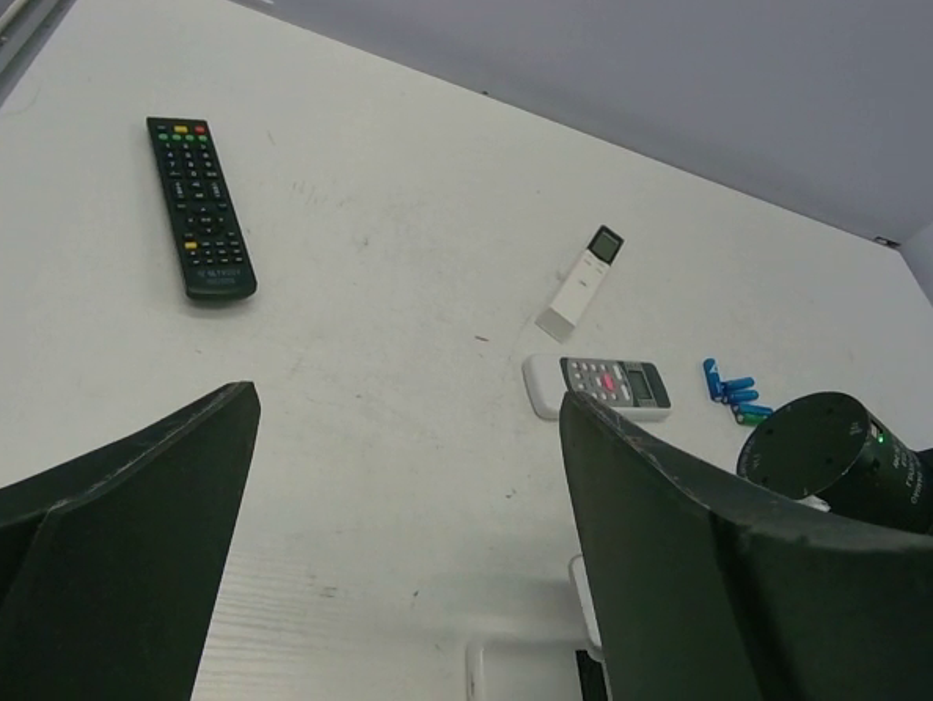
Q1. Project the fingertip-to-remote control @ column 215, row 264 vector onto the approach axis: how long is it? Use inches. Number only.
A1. 9

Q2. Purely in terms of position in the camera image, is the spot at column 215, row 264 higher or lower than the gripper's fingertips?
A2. Higher

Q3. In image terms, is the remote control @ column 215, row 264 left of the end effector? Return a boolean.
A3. True

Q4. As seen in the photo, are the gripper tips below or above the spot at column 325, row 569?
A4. Above

